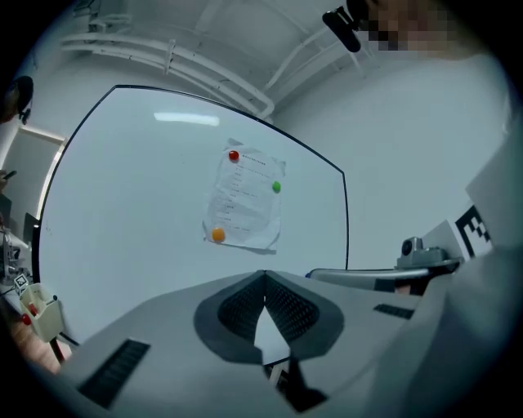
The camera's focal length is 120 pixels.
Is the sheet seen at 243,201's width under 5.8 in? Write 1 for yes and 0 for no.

0

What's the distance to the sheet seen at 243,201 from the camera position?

around 0.322 m

